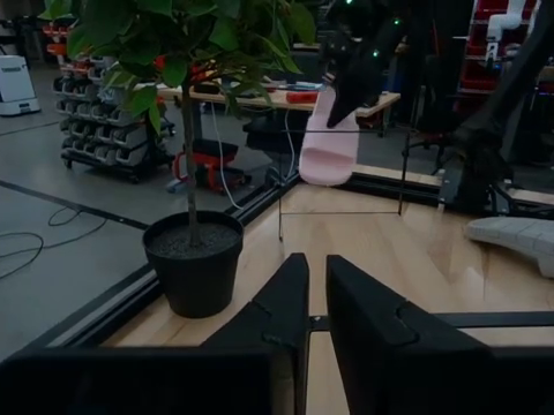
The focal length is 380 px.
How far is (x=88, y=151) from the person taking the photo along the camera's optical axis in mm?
3577

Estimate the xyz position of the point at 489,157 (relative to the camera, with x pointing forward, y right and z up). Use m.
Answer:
(0.698, 0.404, 0.095)

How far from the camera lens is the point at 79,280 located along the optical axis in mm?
2126

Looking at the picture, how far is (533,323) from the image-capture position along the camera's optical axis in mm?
464

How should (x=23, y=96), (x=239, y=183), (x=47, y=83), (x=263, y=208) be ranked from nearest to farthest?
(x=263, y=208) < (x=239, y=183) < (x=23, y=96) < (x=47, y=83)

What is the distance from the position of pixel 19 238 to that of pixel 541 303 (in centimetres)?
295.9

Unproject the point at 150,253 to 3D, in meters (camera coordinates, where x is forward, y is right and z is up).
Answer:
(0.423, -0.143, -0.052)

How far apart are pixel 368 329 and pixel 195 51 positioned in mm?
284

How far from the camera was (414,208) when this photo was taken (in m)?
0.776

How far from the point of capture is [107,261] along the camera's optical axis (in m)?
2.311

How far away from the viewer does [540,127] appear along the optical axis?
3.251m

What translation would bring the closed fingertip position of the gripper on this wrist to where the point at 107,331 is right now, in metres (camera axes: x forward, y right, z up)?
(0.330, -0.211, -0.126)

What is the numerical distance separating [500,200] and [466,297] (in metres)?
0.322

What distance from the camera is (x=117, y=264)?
7.454 feet

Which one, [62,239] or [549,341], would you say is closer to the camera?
[549,341]

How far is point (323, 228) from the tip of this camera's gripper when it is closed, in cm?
58.6

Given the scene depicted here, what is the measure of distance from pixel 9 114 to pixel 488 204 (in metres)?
6.380

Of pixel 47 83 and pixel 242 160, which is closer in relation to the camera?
pixel 242 160

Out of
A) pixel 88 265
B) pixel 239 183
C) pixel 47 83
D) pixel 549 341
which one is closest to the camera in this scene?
pixel 549 341

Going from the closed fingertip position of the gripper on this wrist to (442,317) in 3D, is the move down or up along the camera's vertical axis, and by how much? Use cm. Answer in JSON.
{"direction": "down", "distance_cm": 12.2}

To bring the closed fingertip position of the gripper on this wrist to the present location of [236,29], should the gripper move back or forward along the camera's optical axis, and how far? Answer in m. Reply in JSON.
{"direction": "forward", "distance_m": 0.185}

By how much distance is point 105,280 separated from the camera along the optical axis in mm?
2127

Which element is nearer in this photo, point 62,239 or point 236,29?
point 236,29

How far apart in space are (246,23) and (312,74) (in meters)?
2.915

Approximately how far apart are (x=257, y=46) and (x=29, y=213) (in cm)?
318.5

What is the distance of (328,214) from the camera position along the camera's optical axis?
745 millimetres

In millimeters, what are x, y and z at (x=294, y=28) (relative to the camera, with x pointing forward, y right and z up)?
(342, 16, 165)
